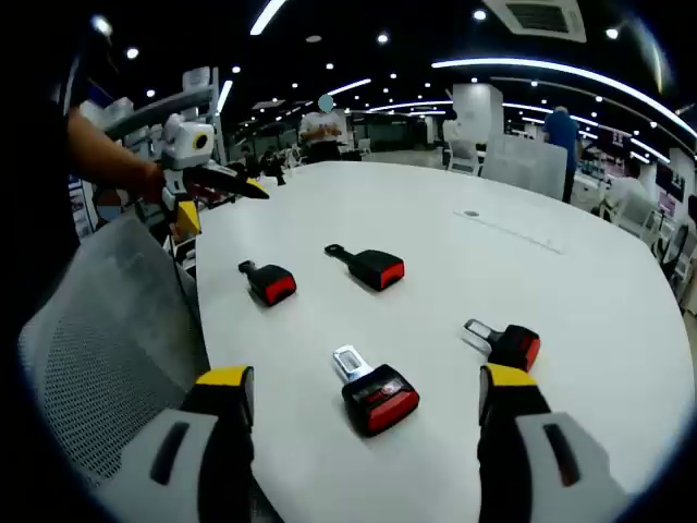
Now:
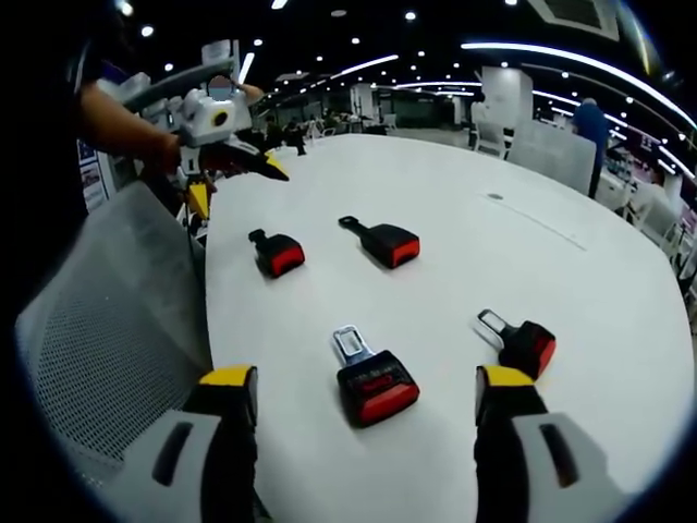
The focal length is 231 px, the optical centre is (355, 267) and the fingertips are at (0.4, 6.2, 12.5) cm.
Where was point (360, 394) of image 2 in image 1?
[365, 405]
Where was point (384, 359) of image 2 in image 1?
[384, 371]
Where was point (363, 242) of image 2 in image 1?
[350, 268]
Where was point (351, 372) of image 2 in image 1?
[354, 386]
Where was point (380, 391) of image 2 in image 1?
[384, 400]
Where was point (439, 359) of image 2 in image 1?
[433, 368]
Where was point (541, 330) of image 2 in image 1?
[525, 331]
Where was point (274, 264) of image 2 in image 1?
[268, 293]
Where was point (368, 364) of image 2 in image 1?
[370, 378]
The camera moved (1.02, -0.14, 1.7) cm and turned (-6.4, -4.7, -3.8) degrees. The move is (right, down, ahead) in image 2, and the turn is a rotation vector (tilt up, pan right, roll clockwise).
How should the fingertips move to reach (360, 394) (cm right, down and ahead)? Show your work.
Match in image 1: (365, 405)
Lens distortion: too large to triangulate
Depth ≈ 13.5 cm
Right of the camera ≈ 0.3 cm
Down from the camera ≈ 8.3 cm
Offset = (right, down, depth) − fingertips = (0.3, 8.3, 13.5) − (0.4, 6.2, 12.5) = (-0.1, 2.1, 1.0) cm
Is that point where the fingertips would close? no
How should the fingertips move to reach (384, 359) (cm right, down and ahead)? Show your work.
Match in image 1: (384, 371)
Lens distortion: too large to triangulate
Depth ≈ 15.4 cm
Right of the camera ≈ 2.1 cm
Down from the camera ≈ 6.5 cm
Offset = (right, down, depth) − fingertips = (2.1, 6.5, 15.4) − (0.4, 6.2, 12.5) = (1.7, 0.3, 2.9) cm
Is that point where the fingertips would close? no
